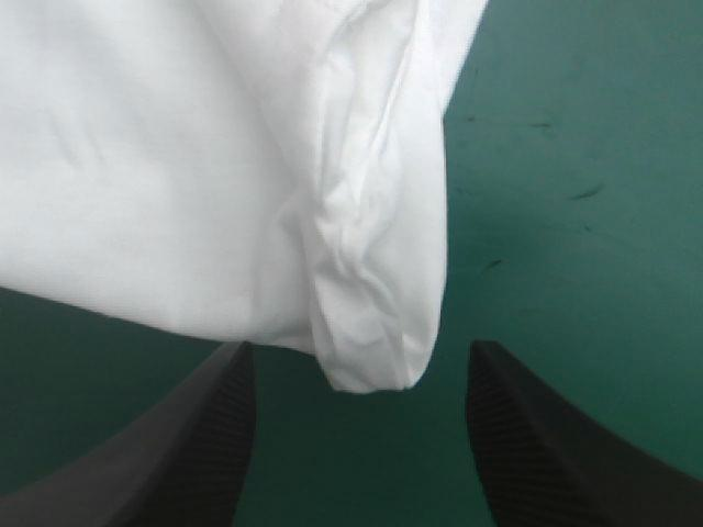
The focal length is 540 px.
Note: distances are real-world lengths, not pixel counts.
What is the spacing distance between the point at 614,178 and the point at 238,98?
107mm

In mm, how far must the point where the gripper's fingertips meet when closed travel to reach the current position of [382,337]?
30

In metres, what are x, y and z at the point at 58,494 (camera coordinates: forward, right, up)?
(0.066, -0.035, -0.031)

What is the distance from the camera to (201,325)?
0.542 ft

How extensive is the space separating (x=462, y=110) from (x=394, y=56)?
0.025m

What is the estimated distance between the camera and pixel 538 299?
0.535 ft

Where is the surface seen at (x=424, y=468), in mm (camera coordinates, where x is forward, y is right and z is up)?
(179, 24, -75)

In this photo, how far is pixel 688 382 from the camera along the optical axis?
167 millimetres

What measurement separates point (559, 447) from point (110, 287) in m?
0.134

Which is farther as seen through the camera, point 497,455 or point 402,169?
point 402,169

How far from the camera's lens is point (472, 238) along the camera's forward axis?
0.160 meters

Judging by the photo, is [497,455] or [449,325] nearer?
[497,455]

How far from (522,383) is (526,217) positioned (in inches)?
2.80

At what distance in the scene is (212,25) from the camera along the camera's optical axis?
0.466 ft

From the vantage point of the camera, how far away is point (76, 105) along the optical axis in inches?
5.99

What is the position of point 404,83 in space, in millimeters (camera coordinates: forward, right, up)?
(143, 14, 41)

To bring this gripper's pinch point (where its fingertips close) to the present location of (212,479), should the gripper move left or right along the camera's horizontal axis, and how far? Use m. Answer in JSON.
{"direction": "left", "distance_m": 0.025}

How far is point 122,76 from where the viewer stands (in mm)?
150

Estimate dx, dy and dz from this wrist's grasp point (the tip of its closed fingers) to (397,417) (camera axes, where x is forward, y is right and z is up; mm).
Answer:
(53, 14, -26)

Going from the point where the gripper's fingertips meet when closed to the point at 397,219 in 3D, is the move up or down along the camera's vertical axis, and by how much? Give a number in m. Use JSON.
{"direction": "up", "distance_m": 0.037}

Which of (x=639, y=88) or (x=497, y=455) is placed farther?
(x=639, y=88)

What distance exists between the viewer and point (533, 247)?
0.160 meters

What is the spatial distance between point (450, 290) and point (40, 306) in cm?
12.8

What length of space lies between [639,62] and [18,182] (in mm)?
175

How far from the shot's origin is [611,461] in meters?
0.074
